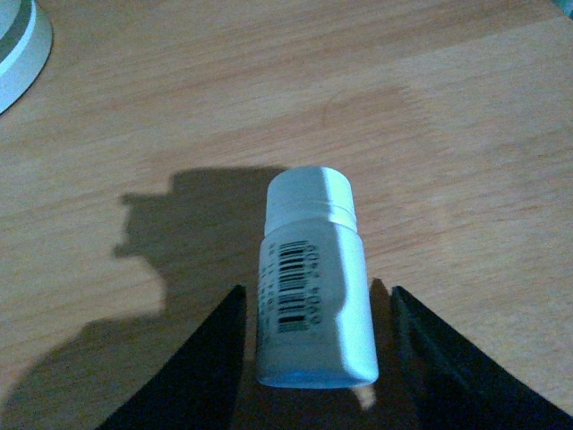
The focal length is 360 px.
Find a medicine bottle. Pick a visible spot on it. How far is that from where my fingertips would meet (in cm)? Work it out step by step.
Where the fingertips would meet: pixel (314, 299), depth ≈ 10.0 cm
Medicine bottle: pixel (313, 296), depth ≈ 8.4 cm
Forward = object depth - fingertip depth = 8.4 - 10.0 = -1.6 cm
Right of the fingertips ≈ -0.1 cm
Down from the fingertips ≈ -0.4 cm
Distance = √(forward² + right² + down²) = √((-1.6)² + (-0.1)² + (-0.4)²) = 1.7 cm
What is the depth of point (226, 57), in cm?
17.3
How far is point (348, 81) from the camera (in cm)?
15.8
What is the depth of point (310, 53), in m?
0.170
